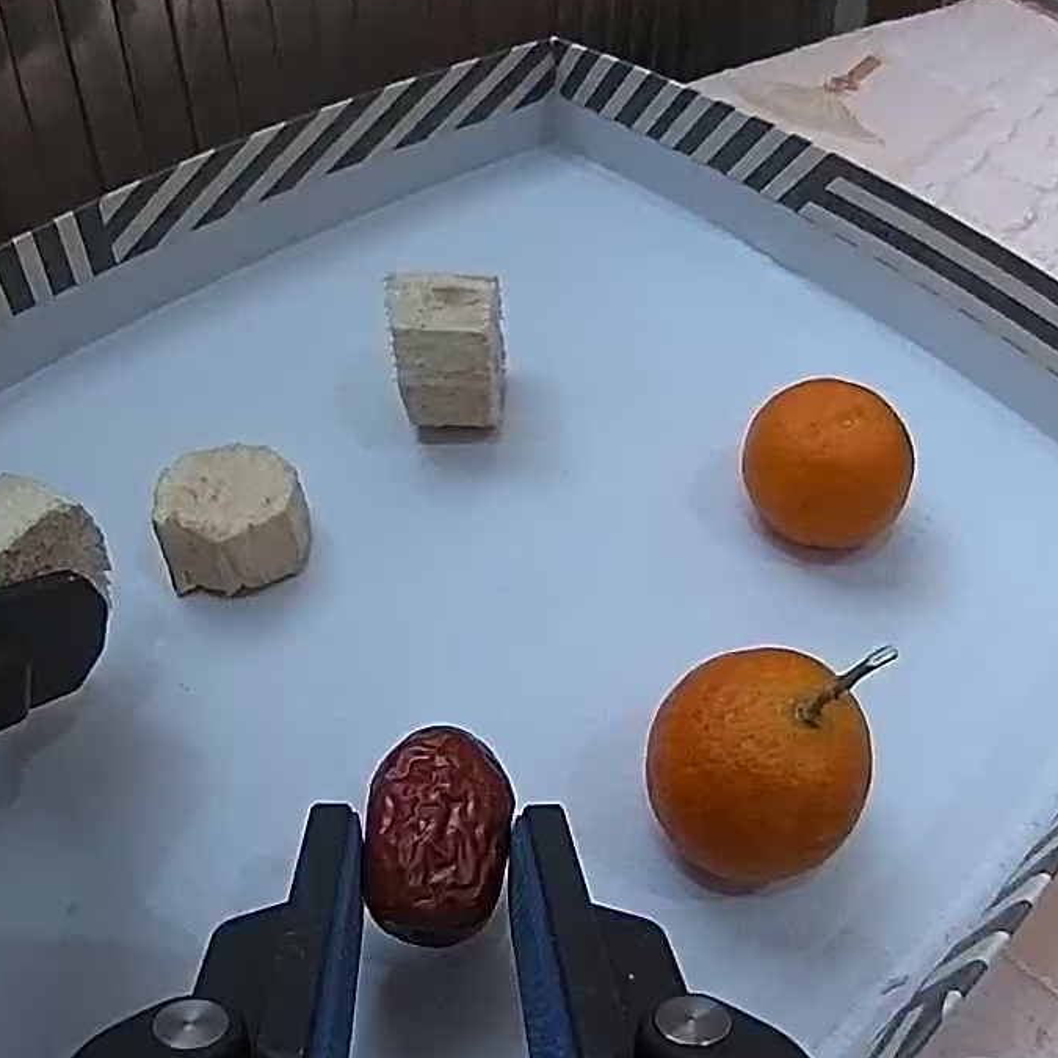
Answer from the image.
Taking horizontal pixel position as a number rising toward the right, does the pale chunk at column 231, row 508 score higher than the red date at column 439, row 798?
no
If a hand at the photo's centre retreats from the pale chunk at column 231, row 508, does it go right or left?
right
